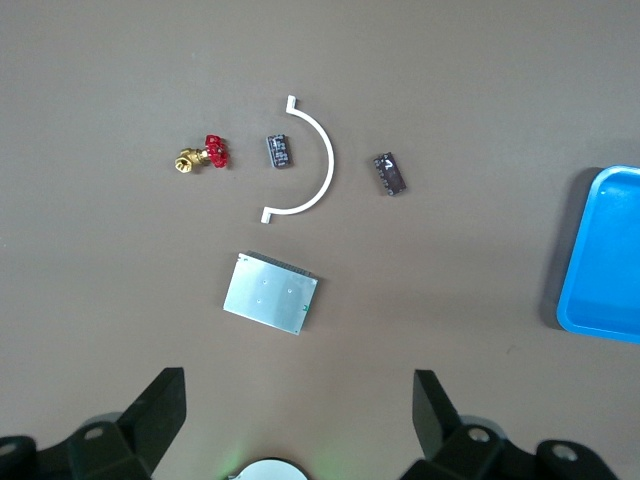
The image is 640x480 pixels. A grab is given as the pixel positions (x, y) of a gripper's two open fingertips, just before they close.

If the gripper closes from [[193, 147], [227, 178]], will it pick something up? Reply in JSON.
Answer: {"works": false, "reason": "slips"}

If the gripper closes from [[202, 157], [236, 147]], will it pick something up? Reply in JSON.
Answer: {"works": true}

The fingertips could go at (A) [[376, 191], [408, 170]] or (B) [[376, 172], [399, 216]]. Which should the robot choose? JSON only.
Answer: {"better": "A", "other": "finger_hits_object"}

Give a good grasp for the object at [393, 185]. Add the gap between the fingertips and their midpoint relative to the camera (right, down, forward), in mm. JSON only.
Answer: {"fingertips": [[375, 181], [403, 167]], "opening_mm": 49, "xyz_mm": [103, -109, 605]}

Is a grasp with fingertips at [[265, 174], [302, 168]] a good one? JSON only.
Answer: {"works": false, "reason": "slips"}

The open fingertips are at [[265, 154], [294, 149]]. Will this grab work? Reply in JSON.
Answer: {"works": true}

